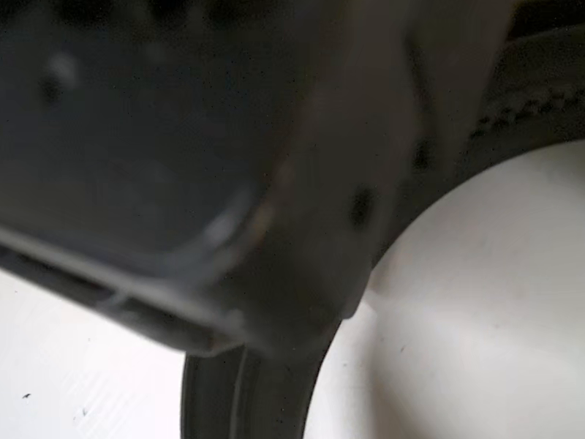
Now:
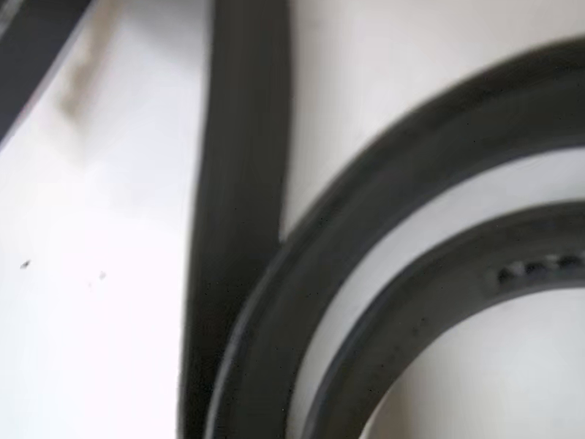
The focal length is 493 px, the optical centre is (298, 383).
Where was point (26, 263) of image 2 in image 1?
[25, 397]
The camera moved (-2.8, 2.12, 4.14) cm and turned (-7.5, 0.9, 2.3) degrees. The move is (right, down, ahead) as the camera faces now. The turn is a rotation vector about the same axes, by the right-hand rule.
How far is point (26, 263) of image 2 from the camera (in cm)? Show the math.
Same point in image 1: (25, 397)
Lens distortion: small, but non-square pixels can throw off triangulation
Depth ≈ 16.8 cm
